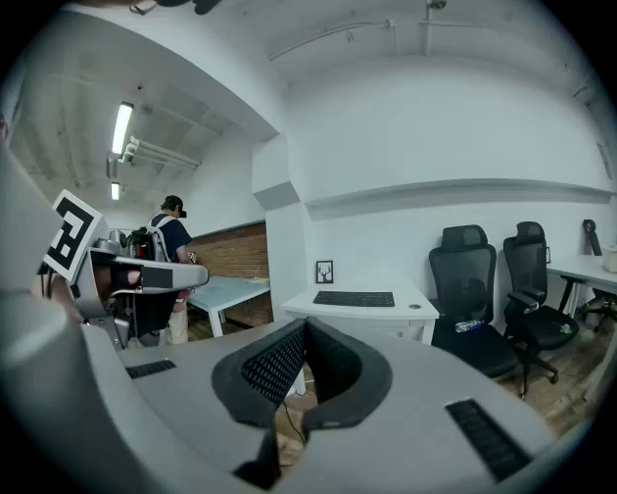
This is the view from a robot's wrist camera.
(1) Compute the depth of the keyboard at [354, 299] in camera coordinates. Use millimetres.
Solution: about 779 mm
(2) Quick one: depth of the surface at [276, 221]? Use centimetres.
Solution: about 133.7 cm
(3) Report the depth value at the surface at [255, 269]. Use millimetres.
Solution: about 1724 mm
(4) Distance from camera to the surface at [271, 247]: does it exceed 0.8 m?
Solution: yes
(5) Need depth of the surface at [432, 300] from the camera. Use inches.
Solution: about 35.4 in
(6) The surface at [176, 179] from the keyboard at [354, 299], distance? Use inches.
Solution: about 177.8 in
